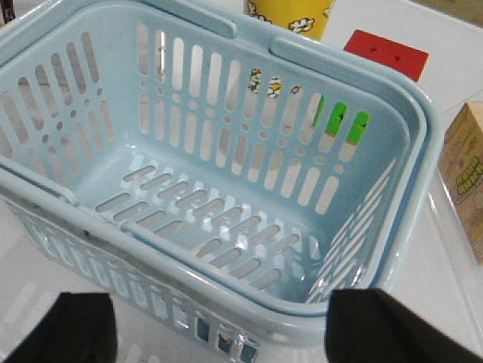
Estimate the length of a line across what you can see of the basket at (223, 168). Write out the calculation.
True size ≈ 25.7 cm
Edge pixels: (118, 297), (222, 10)
Apparent size = √((222 - 118)² + (297 - 10)²) = 305 px
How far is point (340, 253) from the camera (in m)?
0.35
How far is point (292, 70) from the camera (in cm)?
36.5
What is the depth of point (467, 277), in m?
0.46
